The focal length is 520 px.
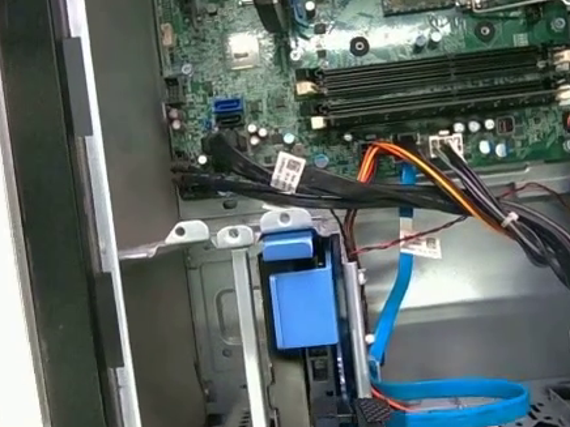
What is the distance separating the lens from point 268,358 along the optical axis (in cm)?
18.4

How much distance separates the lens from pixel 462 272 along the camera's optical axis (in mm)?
328

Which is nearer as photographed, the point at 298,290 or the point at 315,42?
the point at 298,290

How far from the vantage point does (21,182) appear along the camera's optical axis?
0.17m

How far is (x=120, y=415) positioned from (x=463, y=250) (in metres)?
0.23

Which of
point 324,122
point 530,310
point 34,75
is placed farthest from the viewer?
point 530,310

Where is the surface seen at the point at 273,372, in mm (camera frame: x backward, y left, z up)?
(-184, 4, -57)

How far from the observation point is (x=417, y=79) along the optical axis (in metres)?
0.30

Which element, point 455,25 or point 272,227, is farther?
point 455,25

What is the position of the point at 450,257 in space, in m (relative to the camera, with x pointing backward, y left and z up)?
(-0.329, -0.107, -0.029)

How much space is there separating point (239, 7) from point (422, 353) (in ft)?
0.81

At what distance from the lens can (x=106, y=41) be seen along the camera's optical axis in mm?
233

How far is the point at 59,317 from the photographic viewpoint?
0.550 feet

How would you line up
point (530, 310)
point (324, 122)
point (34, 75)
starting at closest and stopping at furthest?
point (34, 75)
point (324, 122)
point (530, 310)

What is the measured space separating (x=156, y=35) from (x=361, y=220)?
0.17 meters

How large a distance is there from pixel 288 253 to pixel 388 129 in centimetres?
15.8

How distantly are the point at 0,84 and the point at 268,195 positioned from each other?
12.7 cm

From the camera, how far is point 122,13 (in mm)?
258

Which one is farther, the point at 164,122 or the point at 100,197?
the point at 164,122

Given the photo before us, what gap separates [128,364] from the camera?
0.569ft

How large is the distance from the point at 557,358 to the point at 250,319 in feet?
0.80

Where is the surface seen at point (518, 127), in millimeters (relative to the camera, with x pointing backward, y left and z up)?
(-304, -140, 52)

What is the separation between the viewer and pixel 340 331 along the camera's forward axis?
0.599ft
